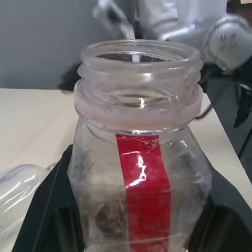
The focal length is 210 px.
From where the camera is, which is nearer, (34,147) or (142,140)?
(142,140)

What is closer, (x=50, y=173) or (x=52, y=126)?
(x=50, y=173)

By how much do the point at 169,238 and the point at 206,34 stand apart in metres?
0.224

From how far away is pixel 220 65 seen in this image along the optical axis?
251mm

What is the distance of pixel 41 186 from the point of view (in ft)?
0.214

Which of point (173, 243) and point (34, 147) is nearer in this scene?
point (173, 243)

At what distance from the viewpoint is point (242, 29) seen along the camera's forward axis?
225 millimetres

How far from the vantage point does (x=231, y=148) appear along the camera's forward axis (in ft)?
1.353

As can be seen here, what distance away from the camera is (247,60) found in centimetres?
24.2

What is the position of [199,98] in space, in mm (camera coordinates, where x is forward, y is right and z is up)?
(71, 25, 9)

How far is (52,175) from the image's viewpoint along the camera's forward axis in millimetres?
68

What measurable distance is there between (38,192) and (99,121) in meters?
0.030

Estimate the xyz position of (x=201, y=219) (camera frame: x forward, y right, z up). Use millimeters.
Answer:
(65, 23, -29)

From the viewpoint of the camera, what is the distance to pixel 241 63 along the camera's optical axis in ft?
0.802

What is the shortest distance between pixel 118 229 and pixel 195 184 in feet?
0.087

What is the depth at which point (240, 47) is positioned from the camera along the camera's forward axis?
0.764ft

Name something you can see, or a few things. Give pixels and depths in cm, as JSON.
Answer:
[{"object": "bottle", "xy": [139, 157], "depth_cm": 6.2}]
